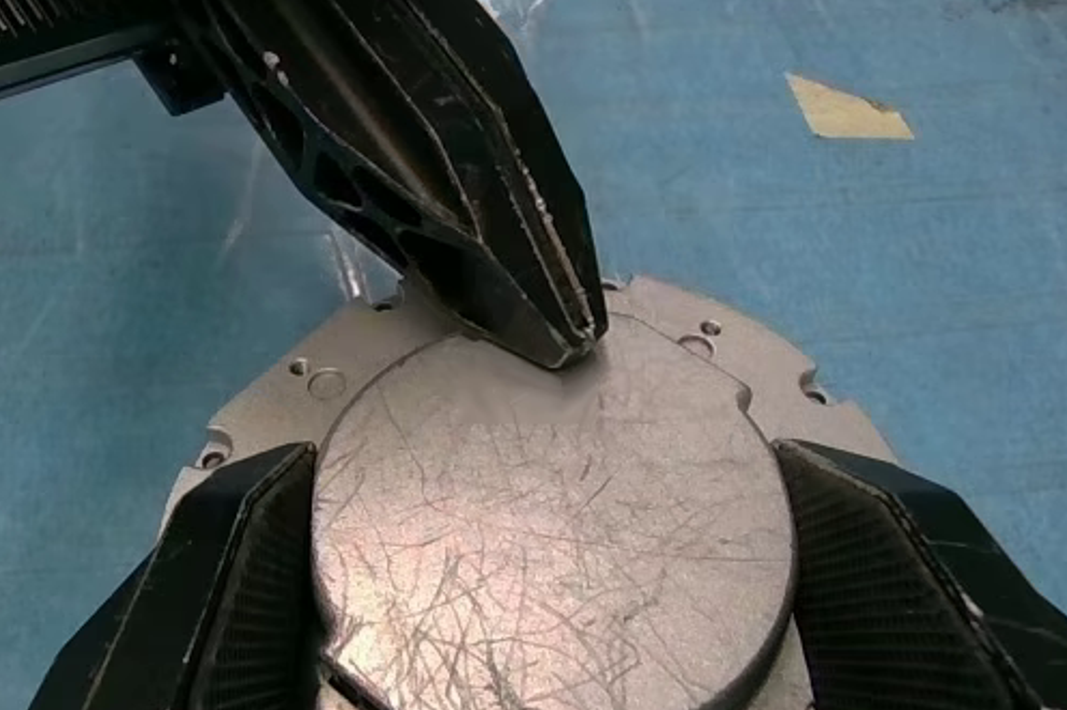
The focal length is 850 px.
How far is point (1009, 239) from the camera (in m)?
0.17
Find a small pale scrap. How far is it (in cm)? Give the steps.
Position in the image: (837, 115)
Edges: (797, 102), (908, 139)
Size in the image = sqrt((908 - 797)^2 + (139 - 102)^2) = 117 px
True size ≈ 2.7 cm
Depth = focal length * true size / size in the image = 850 * 2.7 / 117 = 19.6 cm
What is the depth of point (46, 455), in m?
0.15
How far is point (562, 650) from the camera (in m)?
0.08
